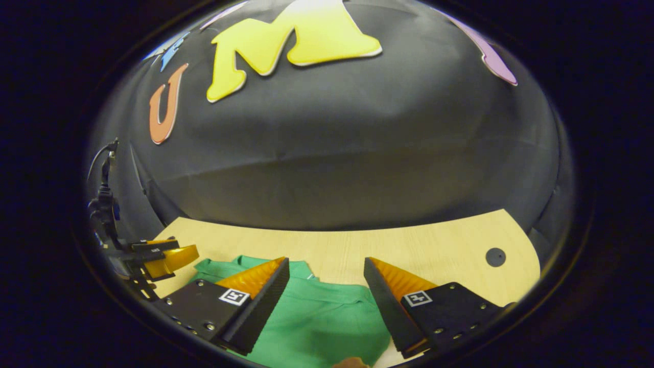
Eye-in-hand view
Q: Tell me the distance between point [427, 235] and point [333, 193]. Report lengths in meters.
A: 0.199 metres
Q: At what distance from the camera does point [407, 209] appear? Report lengths in meters.
A: 0.285 metres
Q: please estimate depth for point [289, 126]
Report lengths in meters.
A: 0.234 metres
Q: Which of point [379, 285] or point [333, 193] is the shorter distance from the camera?
A: Point [379, 285]
Q: Is point [219, 88] out past 0.11 metres from the camera? Reply YES or NO.
A: YES
